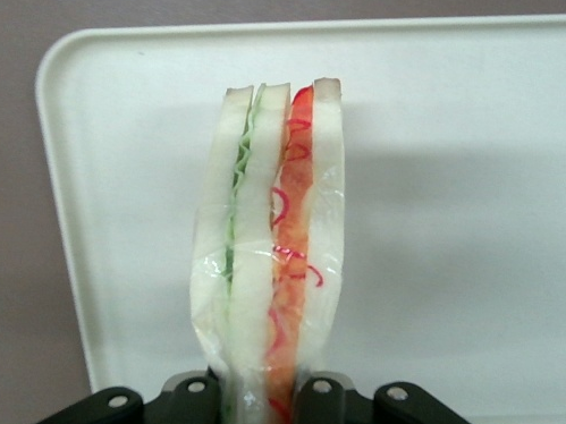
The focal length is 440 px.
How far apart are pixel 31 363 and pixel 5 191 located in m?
0.115

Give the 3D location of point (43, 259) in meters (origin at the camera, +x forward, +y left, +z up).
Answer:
(0.270, 0.145, -0.028)

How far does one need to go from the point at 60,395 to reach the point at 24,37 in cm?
22.3

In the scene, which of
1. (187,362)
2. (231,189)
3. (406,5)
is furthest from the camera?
(187,362)

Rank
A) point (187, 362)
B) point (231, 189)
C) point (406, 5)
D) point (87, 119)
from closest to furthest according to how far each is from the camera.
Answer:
point (231, 189) → point (406, 5) → point (87, 119) → point (187, 362)

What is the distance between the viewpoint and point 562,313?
26.8 cm

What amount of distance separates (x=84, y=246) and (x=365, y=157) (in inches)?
6.80

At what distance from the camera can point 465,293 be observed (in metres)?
0.264

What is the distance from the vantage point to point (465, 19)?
0.722ft

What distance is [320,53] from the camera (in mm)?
230

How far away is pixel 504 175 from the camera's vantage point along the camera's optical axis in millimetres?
244

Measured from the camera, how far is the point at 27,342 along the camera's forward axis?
0.286 m

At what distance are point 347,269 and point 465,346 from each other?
0.095 metres

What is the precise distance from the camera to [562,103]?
23.3cm

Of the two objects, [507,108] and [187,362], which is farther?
[187,362]

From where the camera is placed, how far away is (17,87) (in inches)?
9.53

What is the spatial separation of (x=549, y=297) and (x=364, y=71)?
0.179m

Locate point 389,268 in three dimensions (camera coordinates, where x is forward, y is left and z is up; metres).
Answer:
(0.260, -0.063, -0.033)

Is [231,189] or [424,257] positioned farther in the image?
[424,257]

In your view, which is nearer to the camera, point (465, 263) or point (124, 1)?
point (124, 1)

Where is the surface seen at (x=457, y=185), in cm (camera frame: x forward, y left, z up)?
(24.5, -9.9, 1.5)

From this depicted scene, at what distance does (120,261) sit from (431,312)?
0.629 ft

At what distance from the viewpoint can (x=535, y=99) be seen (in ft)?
0.764
